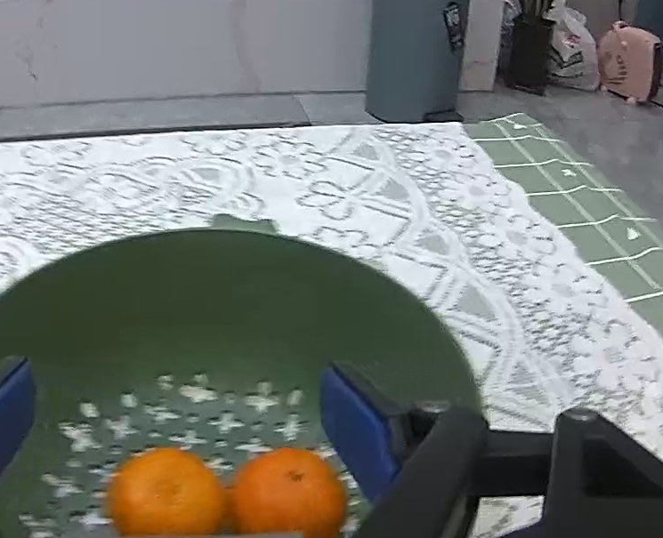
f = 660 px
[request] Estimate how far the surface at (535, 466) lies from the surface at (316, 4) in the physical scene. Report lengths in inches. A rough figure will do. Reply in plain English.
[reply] The real-world distance between the surface at (316, 4) and the surface at (535, 466) is approximately 68 in.
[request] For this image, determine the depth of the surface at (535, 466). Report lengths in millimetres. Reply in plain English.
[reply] From the viewpoint of this photo, the surface at (535, 466) is 95 mm away.
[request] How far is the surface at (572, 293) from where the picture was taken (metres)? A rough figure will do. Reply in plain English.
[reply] The camera sees the surface at (572, 293) at a depth of 0.43 m.
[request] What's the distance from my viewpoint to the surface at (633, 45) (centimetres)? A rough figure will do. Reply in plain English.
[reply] In camera coordinates, the surface at (633, 45) has a depth of 195 cm.
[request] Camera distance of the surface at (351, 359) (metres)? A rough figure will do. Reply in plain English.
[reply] Relative to the camera, the surface at (351, 359) sits at a depth of 0.30 m.
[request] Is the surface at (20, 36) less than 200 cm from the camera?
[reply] yep
